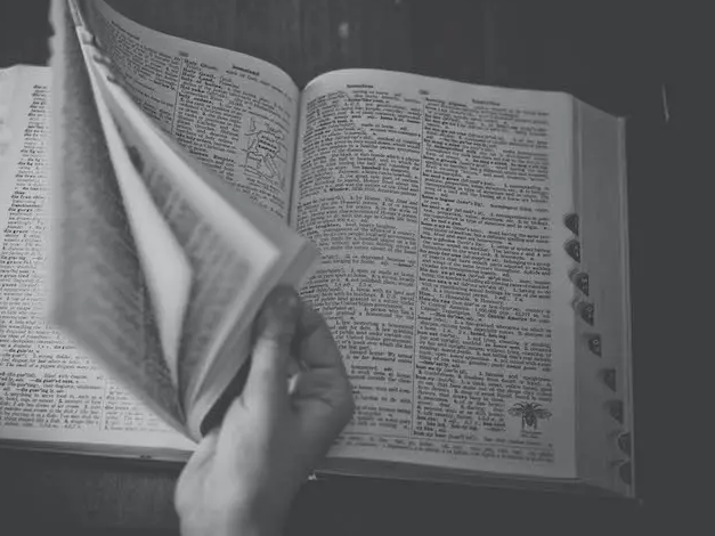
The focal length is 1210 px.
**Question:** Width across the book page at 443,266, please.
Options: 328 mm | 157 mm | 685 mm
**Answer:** 157 mm

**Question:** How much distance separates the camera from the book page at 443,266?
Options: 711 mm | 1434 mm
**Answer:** 711 mm

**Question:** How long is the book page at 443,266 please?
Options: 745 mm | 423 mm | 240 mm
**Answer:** 240 mm

